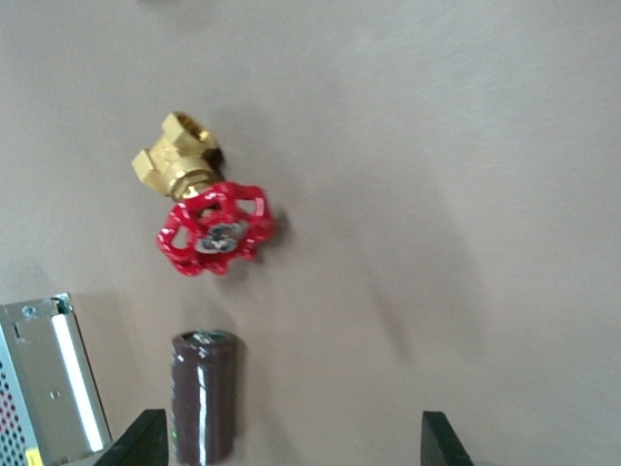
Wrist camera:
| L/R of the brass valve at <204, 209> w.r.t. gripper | Left. |
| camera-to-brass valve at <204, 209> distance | 17.1 cm. |
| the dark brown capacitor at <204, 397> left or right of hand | Left. |
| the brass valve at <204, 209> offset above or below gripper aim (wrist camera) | 8.6 cm up. |
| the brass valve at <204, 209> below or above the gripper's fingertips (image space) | Above. |
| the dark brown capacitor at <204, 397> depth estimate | 20.8 cm. |
